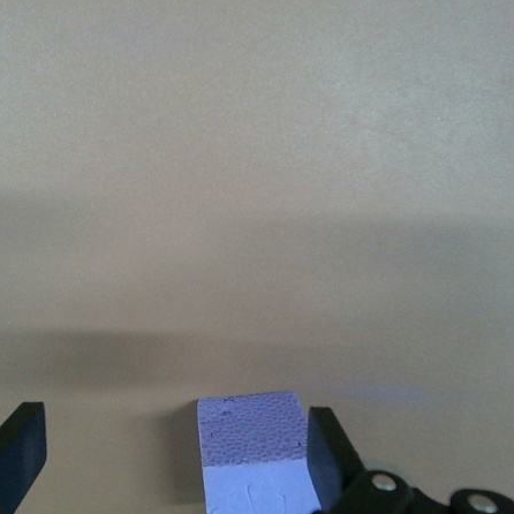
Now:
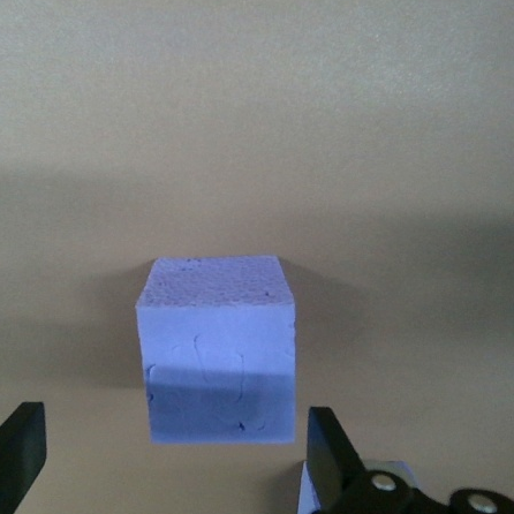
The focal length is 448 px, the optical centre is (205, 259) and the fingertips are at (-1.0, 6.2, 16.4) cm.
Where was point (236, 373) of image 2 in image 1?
[280, 510]
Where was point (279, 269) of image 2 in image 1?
[301, 410]
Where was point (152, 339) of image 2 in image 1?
[215, 491]
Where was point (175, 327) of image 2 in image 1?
[234, 482]
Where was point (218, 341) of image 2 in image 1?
[265, 488]
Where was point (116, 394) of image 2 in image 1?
[179, 510]
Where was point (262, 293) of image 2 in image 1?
[295, 444]
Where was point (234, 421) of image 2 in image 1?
out of view
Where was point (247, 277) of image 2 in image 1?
[278, 422]
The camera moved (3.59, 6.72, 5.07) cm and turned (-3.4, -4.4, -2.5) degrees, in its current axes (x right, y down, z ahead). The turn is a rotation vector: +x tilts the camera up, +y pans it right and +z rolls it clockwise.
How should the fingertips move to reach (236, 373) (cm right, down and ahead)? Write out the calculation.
Match in image 1: (280, 510)
Lens distortion: small
With the camera's turn undone = (280, 510) rotated by (3.4, 4.4, 2.5) degrees = (303, 483)
Disparity in y = 483 - 373 = 110 px
Pixels from centre = 483 - 259 = 224 px
Depth = (focal length * move down - pixels from centre * move ahead) / disparity = (448 * 6.72 - 224 * 5.07) / 110 = (3010.56 - 1135.68) / 110 = 1874.88 / 110 = 17.0 cm
Right of the camera = (x - centre x) * depth / focal length = (236 - 205) * 17.0 / 448 = 1.2 cm
Down from the camera = (y - centre y) * depth / focal length = (373 - 259) * 17.0 / 448 = 4.3 cm
From the fingertips = (right, down, depth) - fingertips = (1.2, 4.3, 17.0) - (-1.0, 6.2, 16.4) = (2.2, -1.9, 0.6) cm
Between the fingers? maybe
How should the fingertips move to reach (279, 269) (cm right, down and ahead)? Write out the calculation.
Match in image 1: (301, 410)
Lens distortion: small
With the camera's turn undone = (301, 410) rotated by (3.4, 4.4, 2.5) degrees = (329, 388)
Disparity in y = 388 - 269 = 119 px
Pixels from centre = 388 - 259 = 129 px
Depth = (focal length * move down - pixels from centre * move ahead) / disparity = (448 * 6.72 - 129 * 5.07) / 119 = (3010.56 - 654.03) / 119 = 2356.53 / 119 = 19.8 cm
Right of the camera = (x - centre x) * depth / focal length = (279 - 205) * 19.8 / 448 = 3.3 cm
Down from the camera = (y - centre y) * depth / focal length = (269 - 259) * 19.8 / 448 = 0.4 cm
From the fingertips = (right, down, depth) - fingertips = (3.3, 0.4, 19.8) - (-1.0, 6.2, 16.4) = (4.3, -5.8, 3.4) cm
Between the fingers? no
